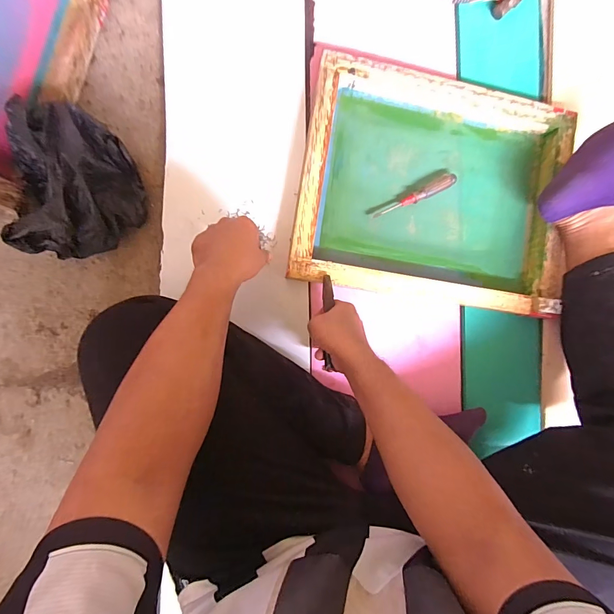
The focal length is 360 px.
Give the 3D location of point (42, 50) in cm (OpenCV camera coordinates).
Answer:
(-37.2, -36.1, 50.4)

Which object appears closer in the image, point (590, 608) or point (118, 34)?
point (590, 608)

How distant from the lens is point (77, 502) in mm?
275

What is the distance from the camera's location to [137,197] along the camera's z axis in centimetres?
54.8

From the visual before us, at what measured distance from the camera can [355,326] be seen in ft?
1.637

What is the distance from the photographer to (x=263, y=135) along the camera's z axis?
1.985ft

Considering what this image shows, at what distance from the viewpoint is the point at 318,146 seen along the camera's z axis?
0.572m

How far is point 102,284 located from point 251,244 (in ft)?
0.900

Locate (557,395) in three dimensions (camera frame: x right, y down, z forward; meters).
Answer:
(0.431, 0.151, 0.615)

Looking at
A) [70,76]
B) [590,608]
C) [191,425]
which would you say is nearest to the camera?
[590,608]

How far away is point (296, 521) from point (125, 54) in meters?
0.750

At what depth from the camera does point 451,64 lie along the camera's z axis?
0.638m

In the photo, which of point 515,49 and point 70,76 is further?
point 515,49

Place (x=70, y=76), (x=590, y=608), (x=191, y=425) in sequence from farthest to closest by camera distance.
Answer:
1. (x=70, y=76)
2. (x=191, y=425)
3. (x=590, y=608)

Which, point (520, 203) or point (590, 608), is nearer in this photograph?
point (590, 608)

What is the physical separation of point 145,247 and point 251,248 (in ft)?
0.688

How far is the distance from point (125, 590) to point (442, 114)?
29.47 inches

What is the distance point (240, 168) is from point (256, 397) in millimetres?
374

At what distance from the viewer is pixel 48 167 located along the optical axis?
44.4cm

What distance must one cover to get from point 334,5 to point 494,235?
0.480 meters

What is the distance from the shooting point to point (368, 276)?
1.912ft

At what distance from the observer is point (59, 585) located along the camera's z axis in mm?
228

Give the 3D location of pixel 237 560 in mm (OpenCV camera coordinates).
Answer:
(-84, 307, 433)
